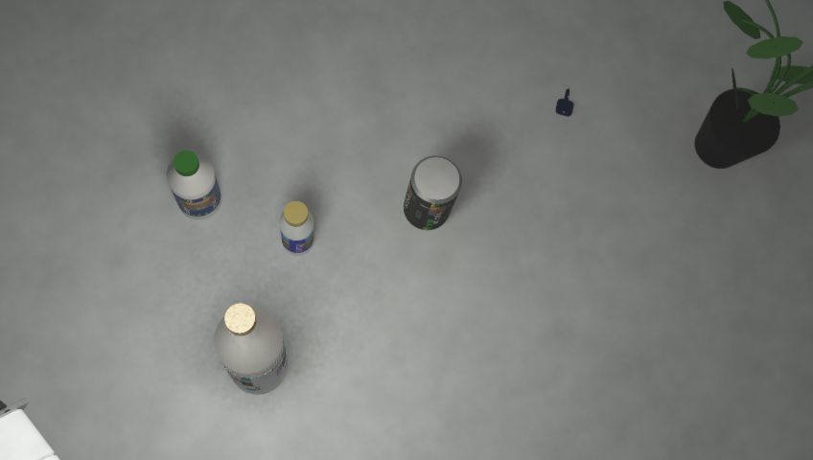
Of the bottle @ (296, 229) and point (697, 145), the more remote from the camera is point (697, 145).
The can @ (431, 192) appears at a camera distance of 1.2m.
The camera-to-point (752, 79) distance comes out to 1.4m.
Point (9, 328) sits 1.2m from the camera.
